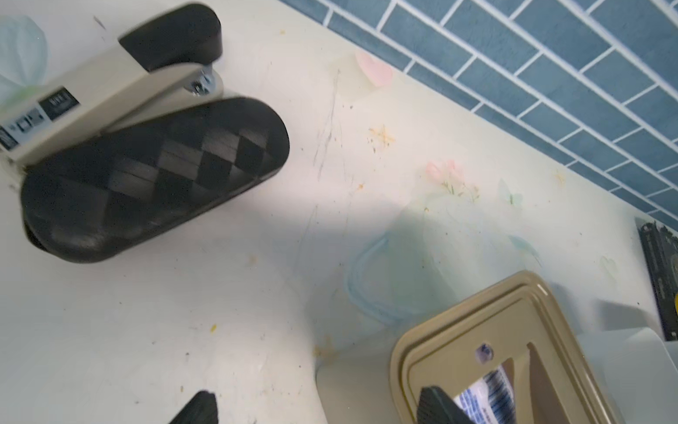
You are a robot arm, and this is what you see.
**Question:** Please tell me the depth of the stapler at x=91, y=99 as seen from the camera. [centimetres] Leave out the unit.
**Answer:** 15.7

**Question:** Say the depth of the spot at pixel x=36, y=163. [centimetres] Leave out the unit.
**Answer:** 14.5

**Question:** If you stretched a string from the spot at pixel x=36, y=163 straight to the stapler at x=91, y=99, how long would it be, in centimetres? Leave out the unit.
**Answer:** 4.2

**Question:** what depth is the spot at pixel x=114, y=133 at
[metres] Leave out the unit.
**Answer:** 0.162

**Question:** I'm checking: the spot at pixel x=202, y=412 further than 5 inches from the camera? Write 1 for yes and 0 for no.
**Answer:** 0

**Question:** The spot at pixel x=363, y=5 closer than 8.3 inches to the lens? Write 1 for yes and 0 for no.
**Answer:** 0

